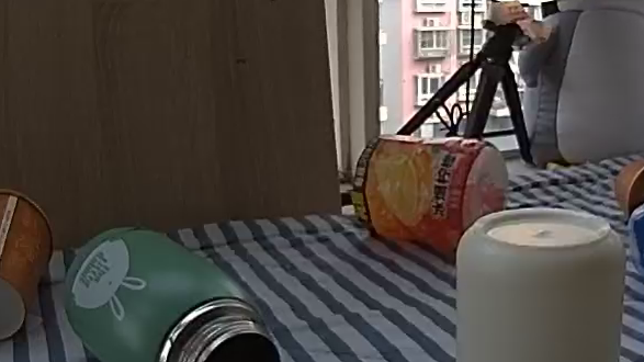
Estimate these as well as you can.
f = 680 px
**If a robot asked for the leftmost of the cream-white cup and the green flask picked the cream-white cup, did it make a mistake?**
yes

**In the image, which direction should the cream-white cup be nudged to increase its distance from the green flask, right or left?**
right

**If the picture stays fixed, which way must the frame move to put the orange noodle tub @ column 429, row 191 in the centre, right or left?**
right

